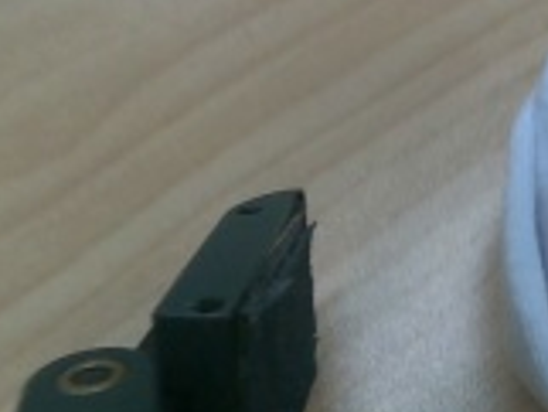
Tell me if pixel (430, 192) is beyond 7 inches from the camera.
nope
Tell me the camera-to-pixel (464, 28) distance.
5.8 inches
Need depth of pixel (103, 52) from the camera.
6.2 inches
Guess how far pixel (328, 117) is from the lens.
5.5 inches
